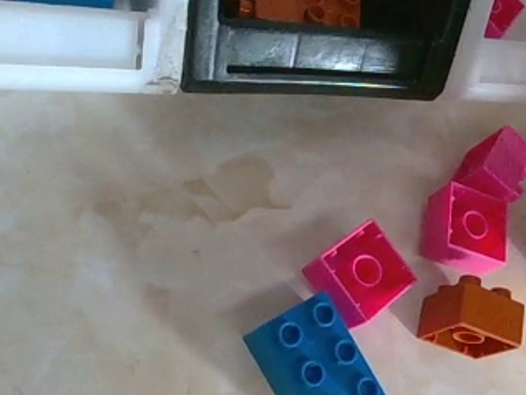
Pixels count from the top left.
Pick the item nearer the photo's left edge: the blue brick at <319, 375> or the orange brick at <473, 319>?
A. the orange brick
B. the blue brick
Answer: B
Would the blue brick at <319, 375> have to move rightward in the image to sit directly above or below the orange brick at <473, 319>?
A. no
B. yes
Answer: B
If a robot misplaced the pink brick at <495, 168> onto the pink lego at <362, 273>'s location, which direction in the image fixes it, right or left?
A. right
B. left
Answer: A
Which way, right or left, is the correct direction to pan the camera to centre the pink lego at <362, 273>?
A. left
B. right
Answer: B
